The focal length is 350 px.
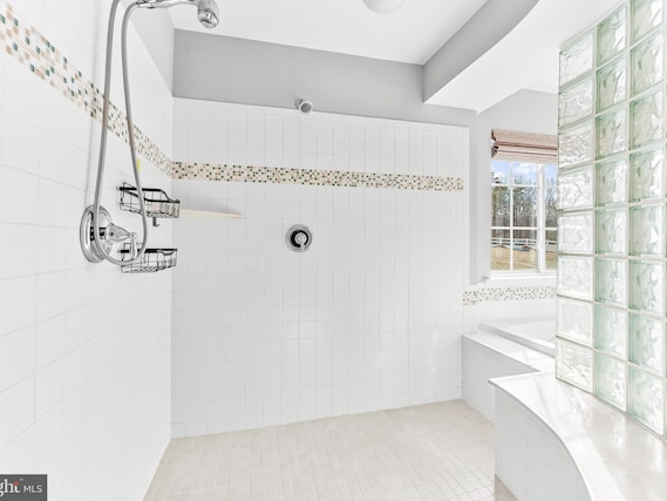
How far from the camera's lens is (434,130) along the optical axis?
2.79 m

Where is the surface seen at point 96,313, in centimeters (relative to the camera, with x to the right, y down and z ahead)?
(-84, 23, 128)

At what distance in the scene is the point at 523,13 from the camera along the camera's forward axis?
1.74m

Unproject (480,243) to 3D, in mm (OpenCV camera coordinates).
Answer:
(1247, -59, 2963)

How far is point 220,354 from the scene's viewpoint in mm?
2387

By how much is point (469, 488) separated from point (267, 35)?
9.81ft

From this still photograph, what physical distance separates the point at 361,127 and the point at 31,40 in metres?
2.00

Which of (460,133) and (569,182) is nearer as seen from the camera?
(569,182)

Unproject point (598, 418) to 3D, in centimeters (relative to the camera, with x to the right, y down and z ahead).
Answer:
(114, 72, 149)

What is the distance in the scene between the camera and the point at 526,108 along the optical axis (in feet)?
10.2

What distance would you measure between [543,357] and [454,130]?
1.81 m

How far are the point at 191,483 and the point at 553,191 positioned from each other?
12.2ft

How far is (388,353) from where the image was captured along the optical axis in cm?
268

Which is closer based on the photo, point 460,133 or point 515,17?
point 515,17

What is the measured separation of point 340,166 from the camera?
2576 mm

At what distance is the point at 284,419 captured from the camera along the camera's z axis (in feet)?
8.15

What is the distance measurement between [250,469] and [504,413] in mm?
1424

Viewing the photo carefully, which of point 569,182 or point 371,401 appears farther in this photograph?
point 371,401

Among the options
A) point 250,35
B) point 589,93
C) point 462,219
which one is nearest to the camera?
point 589,93

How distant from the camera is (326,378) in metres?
2.56

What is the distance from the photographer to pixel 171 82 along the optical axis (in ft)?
7.58

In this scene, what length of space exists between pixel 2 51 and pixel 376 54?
7.62ft

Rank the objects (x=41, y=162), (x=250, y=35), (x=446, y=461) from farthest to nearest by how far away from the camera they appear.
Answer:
1. (x=250, y=35)
2. (x=446, y=461)
3. (x=41, y=162)
